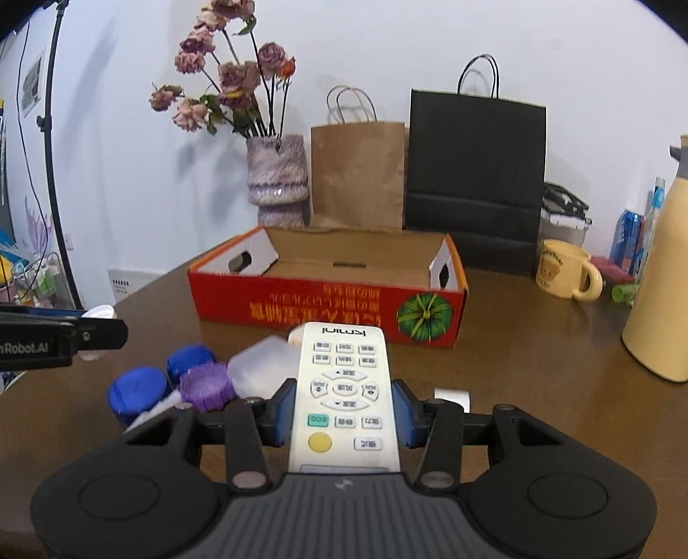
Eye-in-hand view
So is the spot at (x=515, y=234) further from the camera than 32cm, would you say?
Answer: yep
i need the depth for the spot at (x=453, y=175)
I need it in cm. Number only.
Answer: 51
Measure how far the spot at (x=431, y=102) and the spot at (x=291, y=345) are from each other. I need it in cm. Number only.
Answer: 48
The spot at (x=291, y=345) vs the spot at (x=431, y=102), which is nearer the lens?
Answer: spot at (x=291, y=345)
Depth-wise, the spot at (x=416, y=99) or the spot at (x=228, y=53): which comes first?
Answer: spot at (x=416, y=99)
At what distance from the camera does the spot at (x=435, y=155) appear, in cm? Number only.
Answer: 50
